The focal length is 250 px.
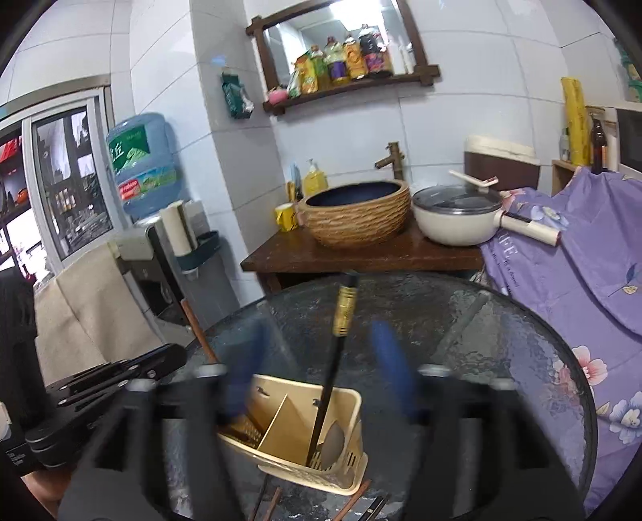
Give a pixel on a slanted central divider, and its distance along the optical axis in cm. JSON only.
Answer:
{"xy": [280, 417], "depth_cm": 18.8}

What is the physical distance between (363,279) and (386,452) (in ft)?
1.393

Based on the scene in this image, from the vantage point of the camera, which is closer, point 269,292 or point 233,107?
point 233,107

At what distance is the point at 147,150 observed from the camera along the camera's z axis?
0.649 meters

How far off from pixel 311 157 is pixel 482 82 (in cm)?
85.1

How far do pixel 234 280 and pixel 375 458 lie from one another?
3.067 ft

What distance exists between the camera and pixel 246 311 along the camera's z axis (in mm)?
585

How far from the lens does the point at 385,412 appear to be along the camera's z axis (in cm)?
28.1

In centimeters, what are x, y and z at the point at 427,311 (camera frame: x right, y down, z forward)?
(20.8, 10.4, 44.4)

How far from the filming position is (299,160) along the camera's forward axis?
3.588ft

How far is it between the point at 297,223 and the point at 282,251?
23.9cm

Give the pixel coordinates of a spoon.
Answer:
[332, 443]

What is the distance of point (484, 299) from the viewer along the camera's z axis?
421 millimetres

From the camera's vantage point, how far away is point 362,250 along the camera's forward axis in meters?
0.736

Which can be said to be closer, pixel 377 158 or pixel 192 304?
pixel 192 304

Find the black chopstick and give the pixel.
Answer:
(330,368)

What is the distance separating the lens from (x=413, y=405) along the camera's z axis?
71 mm

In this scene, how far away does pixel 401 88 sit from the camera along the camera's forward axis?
0.786 metres

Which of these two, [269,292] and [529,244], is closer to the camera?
[529,244]

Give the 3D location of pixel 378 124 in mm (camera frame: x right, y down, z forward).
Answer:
(237, -555, 898)
